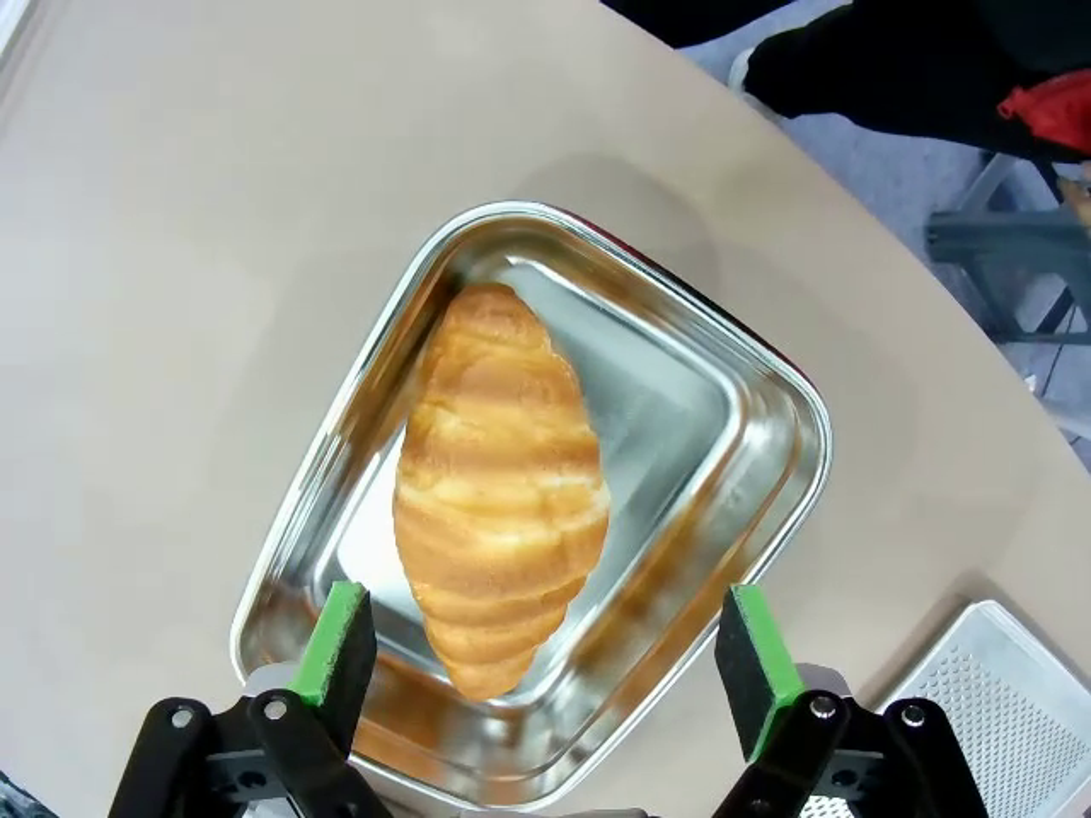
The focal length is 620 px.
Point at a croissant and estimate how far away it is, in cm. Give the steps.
Position in the image: (498, 486)
Opposite edges: (392, 510), (600, 466)
Apparent span = √((600 - 392)² + (510 - 466)²) = 213 px
Physical span ≈ 6.5 cm
Depth = focal length × physical span / apparent span = 620 × 6.5 / 213 = 18.9 cm
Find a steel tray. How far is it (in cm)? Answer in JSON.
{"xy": [716, 428], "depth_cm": 21.1}
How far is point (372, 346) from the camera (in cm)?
15.1
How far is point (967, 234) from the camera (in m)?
0.930
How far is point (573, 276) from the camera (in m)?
0.197
